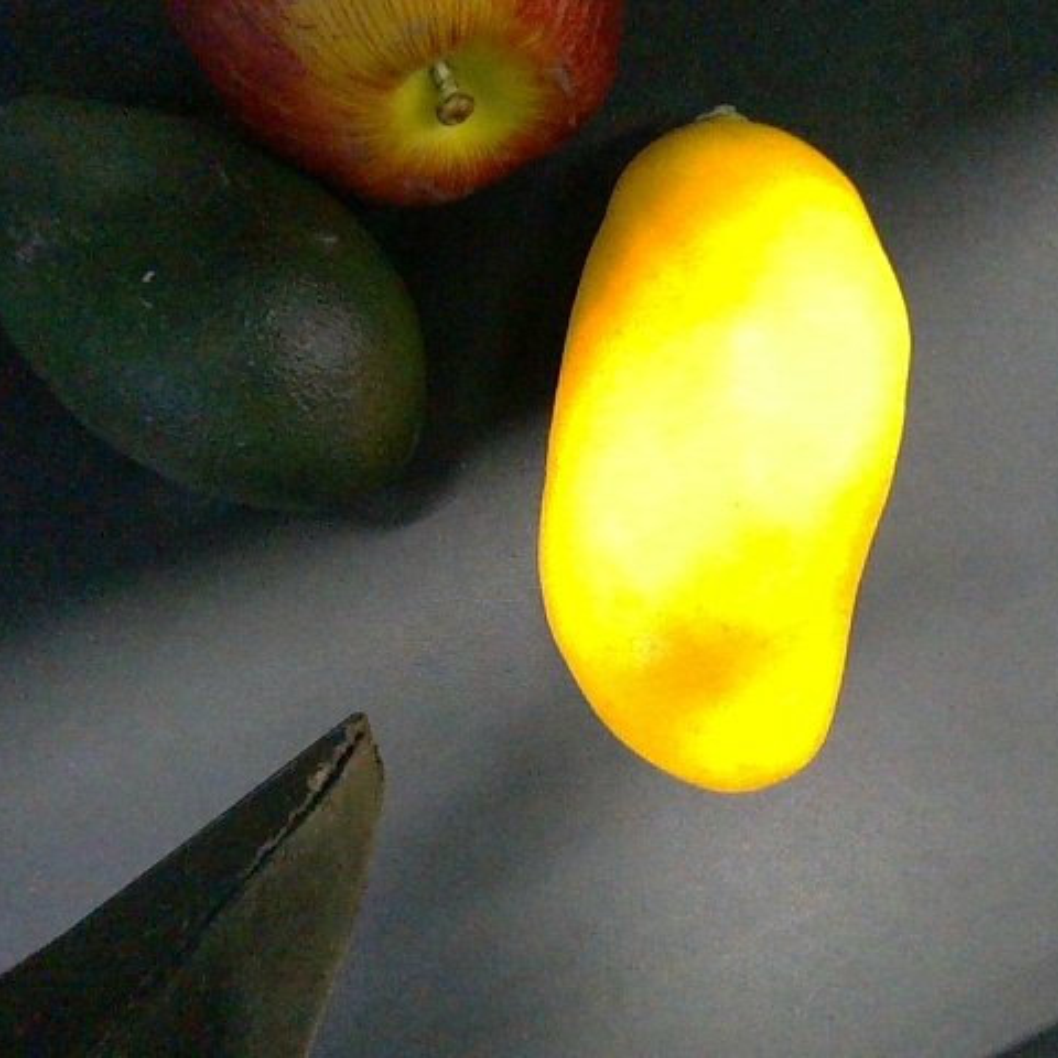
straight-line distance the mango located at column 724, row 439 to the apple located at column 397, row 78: 0.08 m
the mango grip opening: 0.06 m
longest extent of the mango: 0.11 m
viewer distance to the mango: 0.14 m
